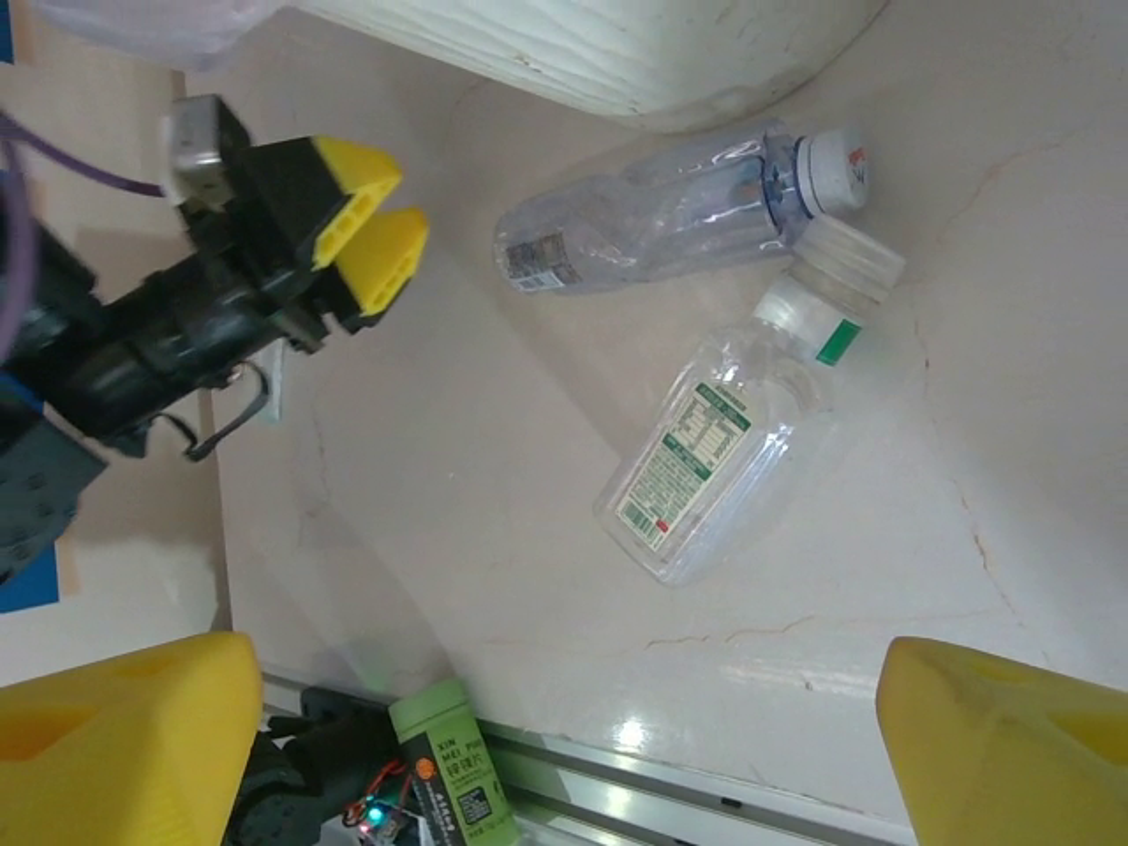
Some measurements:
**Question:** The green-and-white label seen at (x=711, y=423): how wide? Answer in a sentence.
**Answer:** I'd estimate 2.6cm.

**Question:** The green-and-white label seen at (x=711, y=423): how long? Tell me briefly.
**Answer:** close to 7.2cm

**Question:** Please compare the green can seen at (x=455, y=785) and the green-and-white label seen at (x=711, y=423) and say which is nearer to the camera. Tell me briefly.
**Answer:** The green-and-white label, by the look of it.

